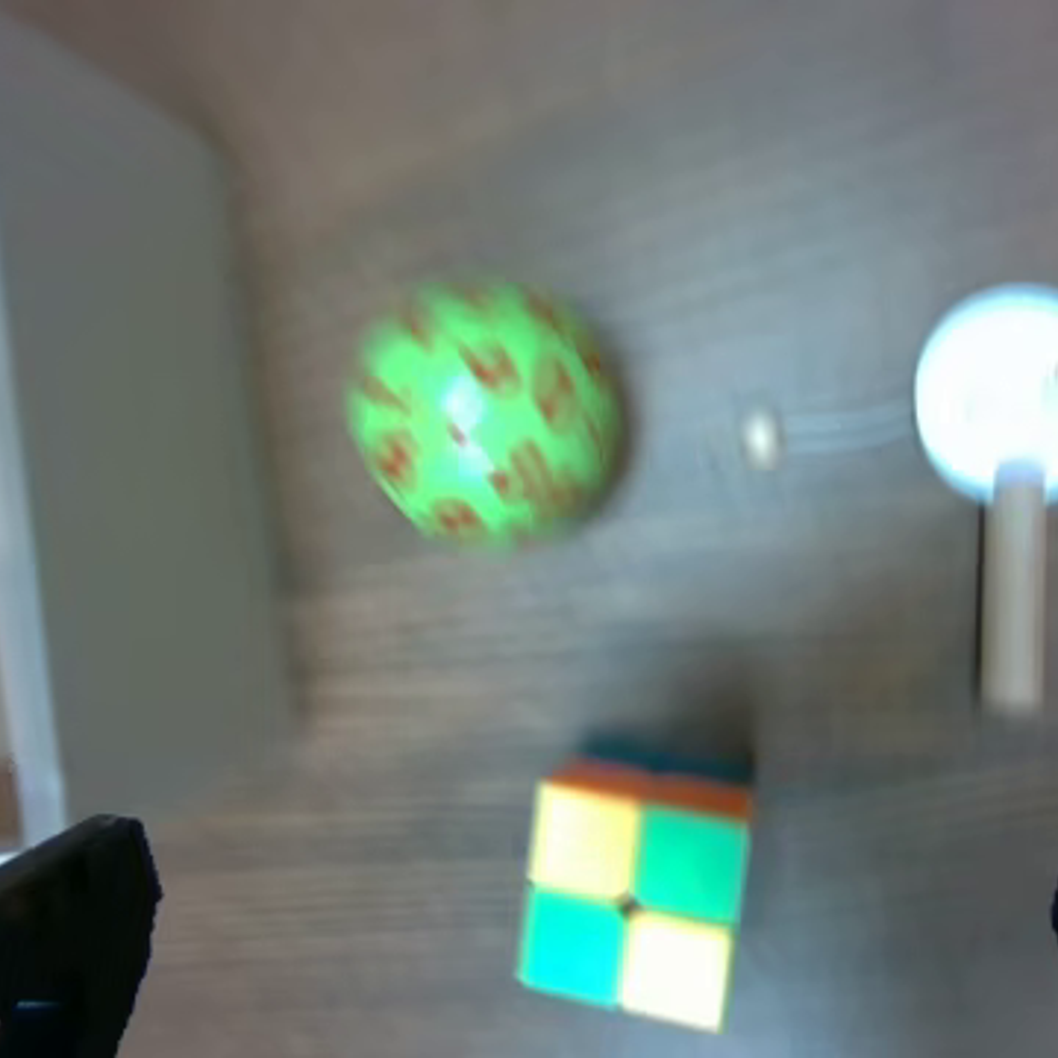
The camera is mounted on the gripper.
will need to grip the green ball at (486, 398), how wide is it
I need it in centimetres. 6.5 cm.
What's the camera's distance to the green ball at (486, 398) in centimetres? 21.0 cm.
